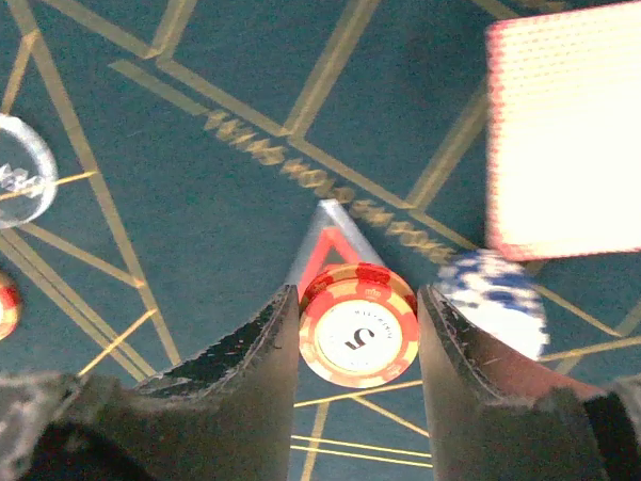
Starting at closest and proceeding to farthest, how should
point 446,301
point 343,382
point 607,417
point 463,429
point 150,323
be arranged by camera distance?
1. point 607,417
2. point 463,429
3. point 446,301
4. point 343,382
5. point 150,323

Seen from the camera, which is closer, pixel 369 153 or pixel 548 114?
pixel 548 114

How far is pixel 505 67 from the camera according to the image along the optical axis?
0.17m

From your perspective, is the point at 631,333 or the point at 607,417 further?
the point at 631,333

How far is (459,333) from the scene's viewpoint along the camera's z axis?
0.10 meters

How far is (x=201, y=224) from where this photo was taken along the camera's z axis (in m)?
0.22

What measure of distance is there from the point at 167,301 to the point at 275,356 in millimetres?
157

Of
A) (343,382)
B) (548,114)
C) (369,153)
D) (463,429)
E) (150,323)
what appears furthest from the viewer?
(150,323)

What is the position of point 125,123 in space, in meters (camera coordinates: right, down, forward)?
(-0.085, -0.051, 0.209)

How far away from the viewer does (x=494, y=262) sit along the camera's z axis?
19.5cm

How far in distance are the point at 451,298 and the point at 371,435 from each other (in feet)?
0.35

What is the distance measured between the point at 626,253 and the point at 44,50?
0.27m

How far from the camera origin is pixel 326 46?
18.8 centimetres

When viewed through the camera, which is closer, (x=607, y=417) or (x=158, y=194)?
(x=607, y=417)

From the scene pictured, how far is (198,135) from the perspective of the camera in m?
0.21

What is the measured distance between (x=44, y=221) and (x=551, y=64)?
0.23 m

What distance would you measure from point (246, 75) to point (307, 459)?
0.680ft

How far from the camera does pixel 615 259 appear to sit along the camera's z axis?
0.20 m

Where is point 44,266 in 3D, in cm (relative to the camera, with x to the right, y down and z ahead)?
(-13.6, 1.3, 23.8)

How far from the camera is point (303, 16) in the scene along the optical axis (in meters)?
0.18

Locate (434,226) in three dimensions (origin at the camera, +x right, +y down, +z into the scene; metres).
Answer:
(0.053, -0.006, 0.209)

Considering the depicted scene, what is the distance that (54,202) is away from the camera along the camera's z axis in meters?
0.23

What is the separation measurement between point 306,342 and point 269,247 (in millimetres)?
86
